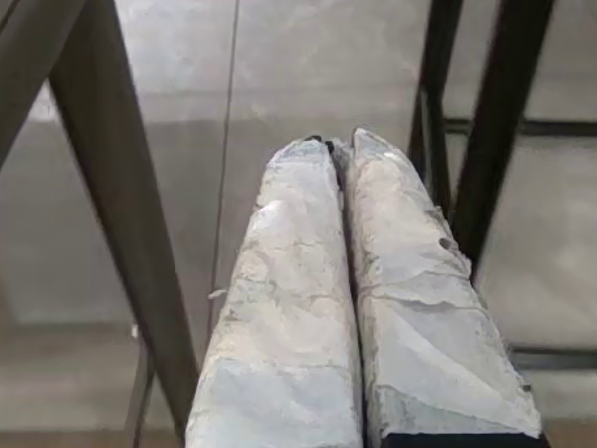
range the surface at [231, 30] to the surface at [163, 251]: 2.9ft
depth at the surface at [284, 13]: 4.8ft
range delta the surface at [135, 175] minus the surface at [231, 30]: -2.9ft
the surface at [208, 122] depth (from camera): 4.1ft
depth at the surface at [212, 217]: 3.6ft
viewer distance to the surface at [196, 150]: 4.0ft
